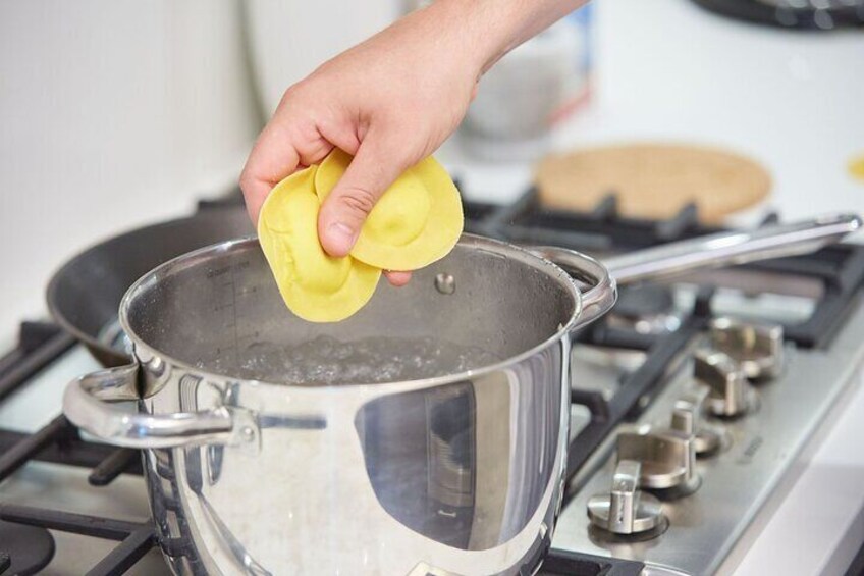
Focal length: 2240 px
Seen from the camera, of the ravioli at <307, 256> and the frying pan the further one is the frying pan.
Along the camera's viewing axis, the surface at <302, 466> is 0.950 meters out.
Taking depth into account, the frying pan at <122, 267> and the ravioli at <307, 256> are 0.372 meters apart.
